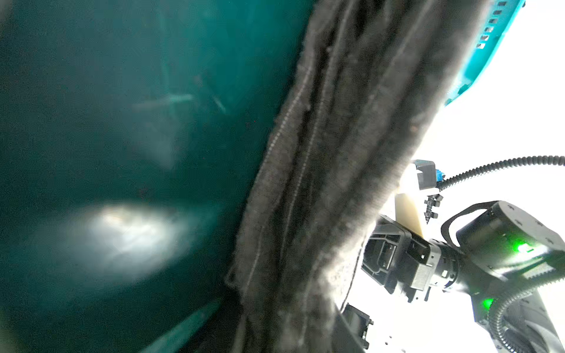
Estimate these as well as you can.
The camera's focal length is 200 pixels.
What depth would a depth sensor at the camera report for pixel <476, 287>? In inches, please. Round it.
9 in
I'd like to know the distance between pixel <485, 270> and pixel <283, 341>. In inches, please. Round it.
11 in
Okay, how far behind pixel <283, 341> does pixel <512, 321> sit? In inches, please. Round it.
6 in
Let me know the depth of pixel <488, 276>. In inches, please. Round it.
9 in
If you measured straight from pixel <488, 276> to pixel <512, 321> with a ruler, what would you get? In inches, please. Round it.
2 in
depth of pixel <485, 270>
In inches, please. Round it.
9 in
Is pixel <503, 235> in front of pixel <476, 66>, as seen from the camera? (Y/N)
Y
